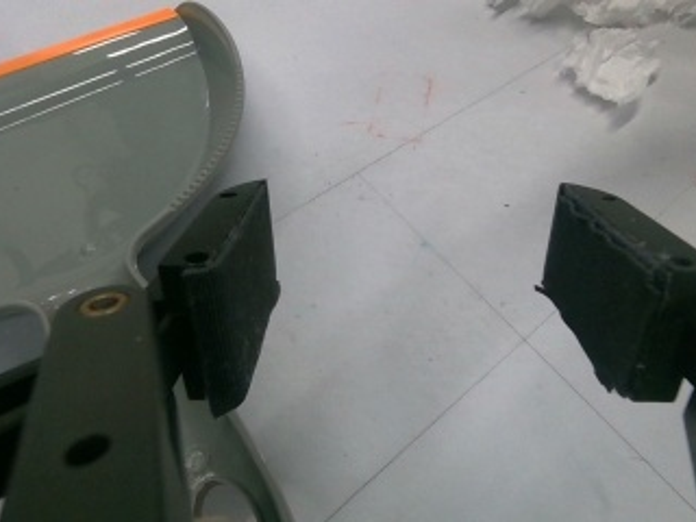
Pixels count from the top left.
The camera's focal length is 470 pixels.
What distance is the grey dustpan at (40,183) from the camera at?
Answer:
19.3 cm, roughly.
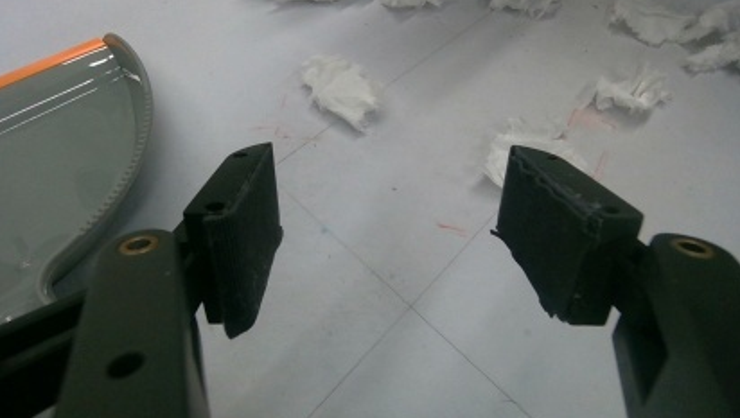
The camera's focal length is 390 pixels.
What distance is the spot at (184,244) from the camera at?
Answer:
8.1 cm, roughly.
